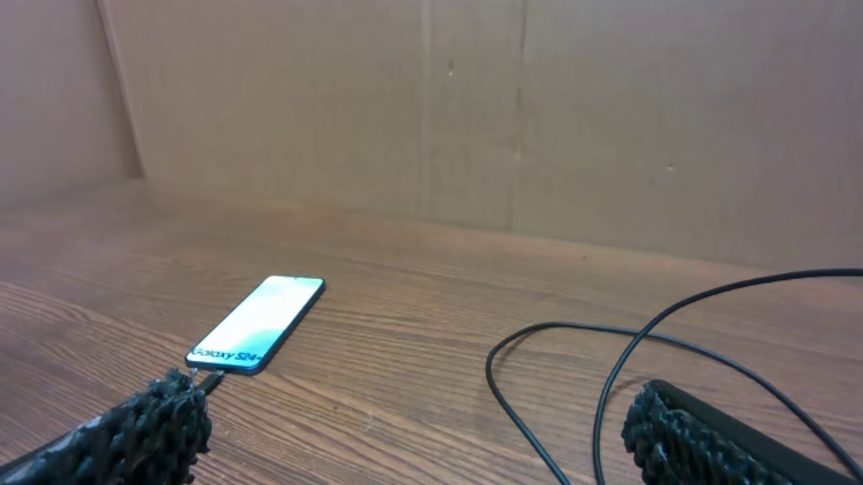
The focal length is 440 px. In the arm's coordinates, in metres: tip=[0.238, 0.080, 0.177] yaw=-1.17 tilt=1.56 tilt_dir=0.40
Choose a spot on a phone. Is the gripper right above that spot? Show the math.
Phone: at (237, 349)
Going straight down, the gripper lands: below the image
Offset right in the image: about -0.180 m
Offset up in the image: about 0.246 m
Image right, in the arm's axes = (cos(yaw), sin(yaw)) = (cos(-1.17), sin(-1.17)) = (0.390, -0.921)
Image up, in the arm's axes = (-sin(yaw), cos(yaw)) = (0.921, 0.390)
Move = offset right * image right + offset up * image up = -0.180 * (0.390, -0.921) + 0.246 * (0.921, 0.390) = (0.156, 0.262) m
Target = tip + move = (0.238, 0.080) + (0.156, 0.262) = (0.394, 0.342) m
Length of the move = sqrt(0.156^2 + 0.262^2) = 0.305 m
Lined up (within 0.02 m)? 0.305 >= 0.02, so no
